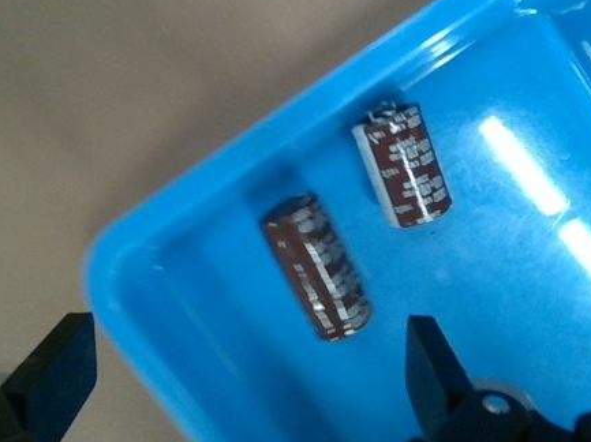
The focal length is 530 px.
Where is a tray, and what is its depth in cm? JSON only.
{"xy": [567, 270], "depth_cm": 24.1}
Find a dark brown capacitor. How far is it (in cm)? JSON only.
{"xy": [309, 250], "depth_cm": 22.1}
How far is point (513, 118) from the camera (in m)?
0.230
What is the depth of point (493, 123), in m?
0.232
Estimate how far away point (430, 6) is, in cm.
19.5
